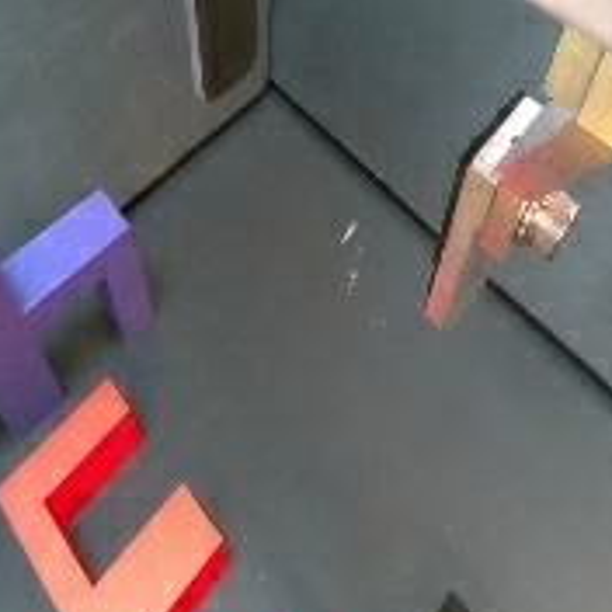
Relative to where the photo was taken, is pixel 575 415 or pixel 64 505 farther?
pixel 575 415

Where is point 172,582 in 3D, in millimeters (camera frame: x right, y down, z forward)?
(-60, 93, 246)

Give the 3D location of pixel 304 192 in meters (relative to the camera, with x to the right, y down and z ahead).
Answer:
(-0.001, -0.061, 0.392)

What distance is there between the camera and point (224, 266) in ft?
1.185

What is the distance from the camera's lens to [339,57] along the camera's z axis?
0.403m

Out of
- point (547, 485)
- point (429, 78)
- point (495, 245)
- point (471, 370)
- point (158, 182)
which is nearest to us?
point (495, 245)

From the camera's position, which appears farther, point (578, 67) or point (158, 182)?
point (158, 182)

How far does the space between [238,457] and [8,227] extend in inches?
7.13

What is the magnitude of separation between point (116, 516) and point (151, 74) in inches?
8.87

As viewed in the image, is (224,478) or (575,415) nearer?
(224,478)

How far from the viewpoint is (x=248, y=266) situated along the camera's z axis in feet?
1.186

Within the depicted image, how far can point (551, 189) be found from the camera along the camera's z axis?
10.4 centimetres

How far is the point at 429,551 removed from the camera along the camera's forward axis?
28.4 centimetres

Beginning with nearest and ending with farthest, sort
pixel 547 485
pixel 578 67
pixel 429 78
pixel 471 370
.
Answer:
pixel 578 67 → pixel 547 485 → pixel 471 370 → pixel 429 78

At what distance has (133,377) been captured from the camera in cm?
32.4

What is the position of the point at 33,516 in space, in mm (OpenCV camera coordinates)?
(-130, 75, 257)

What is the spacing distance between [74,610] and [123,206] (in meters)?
0.211

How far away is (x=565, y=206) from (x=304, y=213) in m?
0.279

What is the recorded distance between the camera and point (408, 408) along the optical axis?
0.319 metres

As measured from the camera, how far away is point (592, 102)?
0.093 metres

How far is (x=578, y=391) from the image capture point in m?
0.326

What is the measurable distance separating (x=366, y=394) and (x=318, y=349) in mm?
36

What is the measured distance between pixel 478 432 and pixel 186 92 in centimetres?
26.5
